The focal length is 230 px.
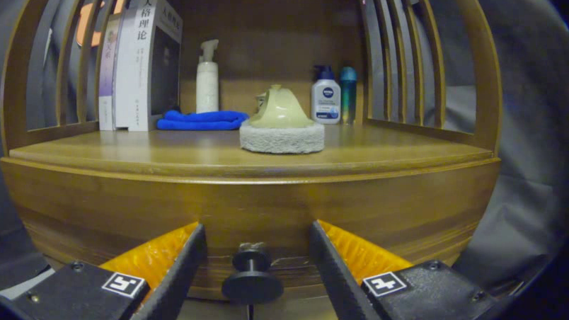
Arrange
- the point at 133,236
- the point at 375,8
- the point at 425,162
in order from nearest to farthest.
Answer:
the point at 133,236, the point at 425,162, the point at 375,8

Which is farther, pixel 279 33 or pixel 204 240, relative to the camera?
pixel 279 33

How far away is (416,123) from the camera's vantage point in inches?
12.98

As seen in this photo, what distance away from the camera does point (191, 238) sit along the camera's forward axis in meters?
0.120

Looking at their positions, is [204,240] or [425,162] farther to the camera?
[425,162]

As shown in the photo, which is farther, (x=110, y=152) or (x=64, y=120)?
(x=64, y=120)

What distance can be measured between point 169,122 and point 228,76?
0.204 meters

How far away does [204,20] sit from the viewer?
39.5 cm

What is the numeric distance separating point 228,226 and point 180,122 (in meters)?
0.230

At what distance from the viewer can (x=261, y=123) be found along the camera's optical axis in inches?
7.08

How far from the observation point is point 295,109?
0.185 meters

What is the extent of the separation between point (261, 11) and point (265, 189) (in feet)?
1.589

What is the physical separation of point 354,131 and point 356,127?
0.058 meters

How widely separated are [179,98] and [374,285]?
19.54 inches

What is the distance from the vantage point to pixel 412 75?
332 millimetres

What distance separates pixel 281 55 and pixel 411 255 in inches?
18.61

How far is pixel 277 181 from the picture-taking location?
14.2 cm

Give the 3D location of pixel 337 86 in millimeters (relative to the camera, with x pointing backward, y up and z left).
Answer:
(-445, 171, -113)

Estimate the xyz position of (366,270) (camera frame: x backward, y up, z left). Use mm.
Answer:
(-93, -63, -41)

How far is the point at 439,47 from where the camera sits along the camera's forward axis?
0.767ft

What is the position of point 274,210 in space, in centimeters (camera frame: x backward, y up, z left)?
(-14.5, -3.8, 0.6)

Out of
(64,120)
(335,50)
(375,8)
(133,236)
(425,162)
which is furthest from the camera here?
(335,50)

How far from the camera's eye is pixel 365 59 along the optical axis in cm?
45.5
